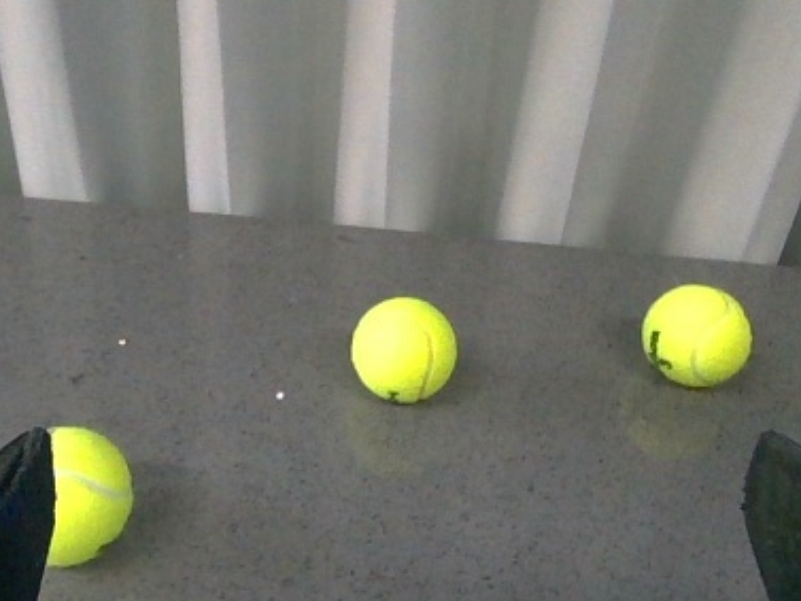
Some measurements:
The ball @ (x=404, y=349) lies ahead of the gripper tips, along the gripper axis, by 0.359 meters.
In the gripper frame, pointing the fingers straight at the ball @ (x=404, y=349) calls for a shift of 0.047 meters to the right and 0.226 meters down.
